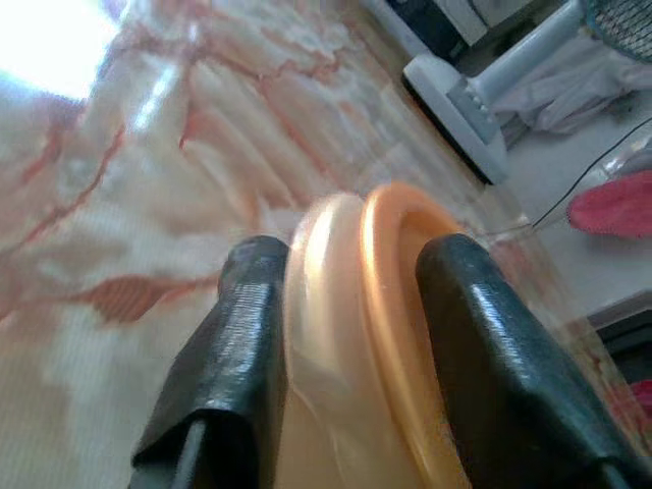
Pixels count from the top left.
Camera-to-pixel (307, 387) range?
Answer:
From the lens, pixel (307, 387) is about 6.8 centimetres away.
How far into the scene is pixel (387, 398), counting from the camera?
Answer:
Pixel (387, 398) sits 7.0 centimetres from the camera.
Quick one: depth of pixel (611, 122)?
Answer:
Pixel (611, 122) sits 82.5 centimetres from the camera.
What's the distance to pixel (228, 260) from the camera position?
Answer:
The z-distance from the camera to pixel (228, 260) is 9.4 centimetres.
